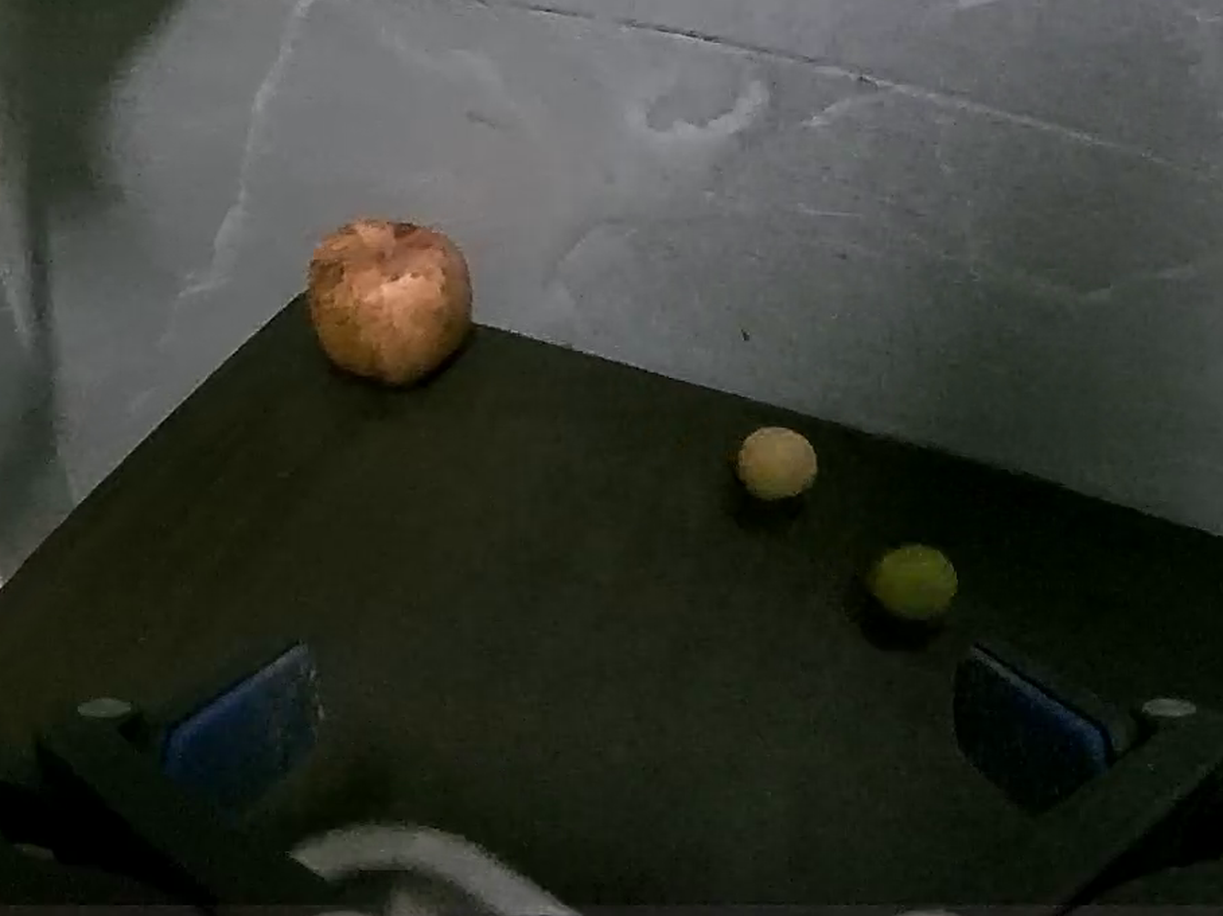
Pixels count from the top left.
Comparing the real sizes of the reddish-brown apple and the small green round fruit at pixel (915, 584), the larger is the reddish-brown apple.
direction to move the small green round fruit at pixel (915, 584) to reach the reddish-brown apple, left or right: left
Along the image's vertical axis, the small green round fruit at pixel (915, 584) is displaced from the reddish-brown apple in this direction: down.
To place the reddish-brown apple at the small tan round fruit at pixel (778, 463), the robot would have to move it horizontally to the right in the image.
